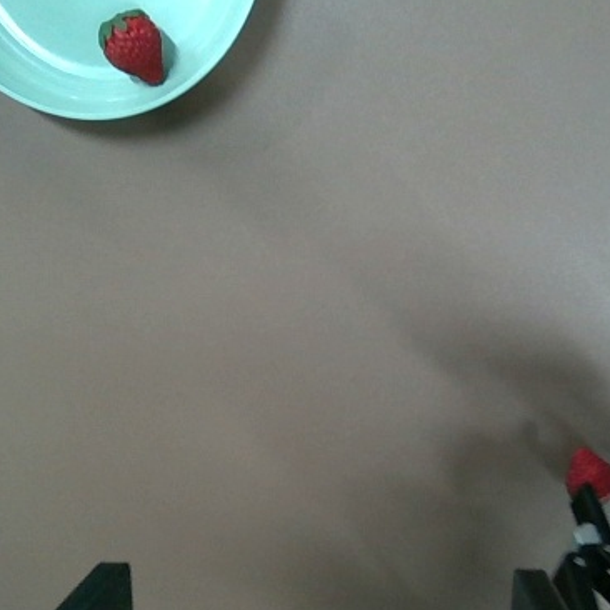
Operator: Would the red strawberry @ (130, 40) survive a crop that discards everything to the right of the gripper?
(A) no
(B) yes
Robot: (B) yes
Operator: Should a person facing the camera turn right to look at the plate @ (19, 15)?
(A) no
(B) yes
Robot: (B) yes
Operator: To get the plate @ (19, 15) out of the picture by the longest sideways route, do I slide it right or left?
(A) right
(B) left
Robot: (A) right
